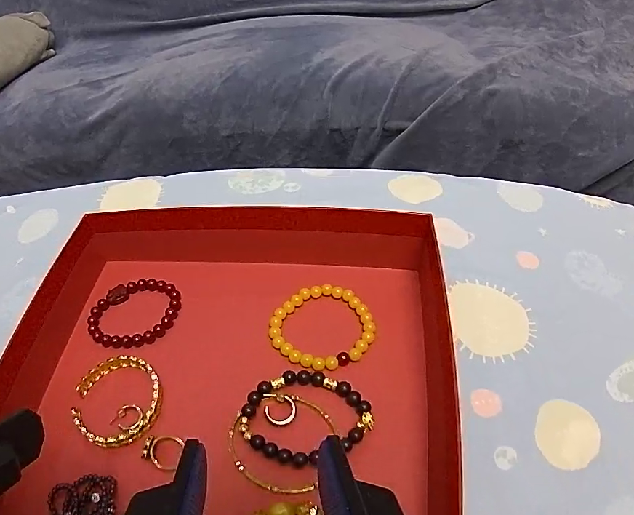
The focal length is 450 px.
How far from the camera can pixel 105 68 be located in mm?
868

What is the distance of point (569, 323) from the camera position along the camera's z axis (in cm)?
27.9

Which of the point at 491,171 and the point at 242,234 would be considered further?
the point at 491,171

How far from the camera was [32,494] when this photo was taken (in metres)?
0.190

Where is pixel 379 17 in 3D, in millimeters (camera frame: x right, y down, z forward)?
(164, -589, 985)

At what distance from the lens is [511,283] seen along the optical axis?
30.5 centimetres

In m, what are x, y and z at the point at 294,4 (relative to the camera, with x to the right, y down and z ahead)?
(-0.035, -0.635, 0.995)

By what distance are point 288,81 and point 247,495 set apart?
2.312 feet

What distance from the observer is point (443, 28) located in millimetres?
945

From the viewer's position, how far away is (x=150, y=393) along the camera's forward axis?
0.794ft

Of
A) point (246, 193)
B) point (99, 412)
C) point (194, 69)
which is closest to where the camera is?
point (99, 412)

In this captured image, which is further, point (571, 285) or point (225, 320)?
point (571, 285)

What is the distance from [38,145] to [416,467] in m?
0.900

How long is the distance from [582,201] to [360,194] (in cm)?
22.3

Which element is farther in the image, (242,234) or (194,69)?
(194,69)

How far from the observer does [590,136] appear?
748 millimetres

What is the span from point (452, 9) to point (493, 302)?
3.173 ft

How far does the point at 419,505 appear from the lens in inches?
7.59

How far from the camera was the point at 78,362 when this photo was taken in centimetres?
25.8

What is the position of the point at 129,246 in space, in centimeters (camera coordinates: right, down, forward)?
(-13.8, -1.1, 31.5)

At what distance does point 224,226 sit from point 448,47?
767 millimetres

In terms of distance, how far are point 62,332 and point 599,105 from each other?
950 millimetres

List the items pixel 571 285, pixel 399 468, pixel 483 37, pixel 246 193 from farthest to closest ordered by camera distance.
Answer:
1. pixel 483 37
2. pixel 246 193
3. pixel 571 285
4. pixel 399 468
